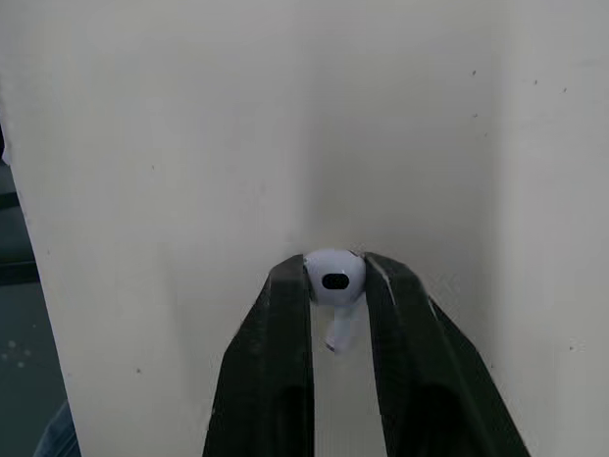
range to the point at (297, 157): 10 centimetres
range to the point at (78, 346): 11 centimetres
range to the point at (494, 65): 9 centimetres
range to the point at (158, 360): 11 centimetres
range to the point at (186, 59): 9 centimetres
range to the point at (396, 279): 8 centimetres
